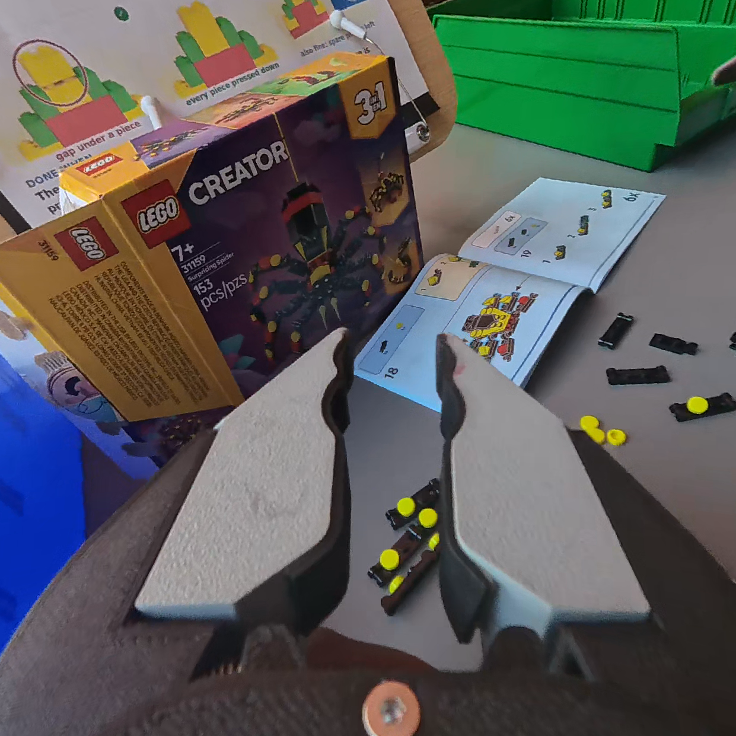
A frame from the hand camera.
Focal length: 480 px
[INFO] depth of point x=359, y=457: 247 millimetres
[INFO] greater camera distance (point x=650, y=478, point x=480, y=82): point x=480, y=82
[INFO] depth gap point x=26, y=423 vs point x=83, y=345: 37 millimetres
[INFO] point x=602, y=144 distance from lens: 402 millimetres
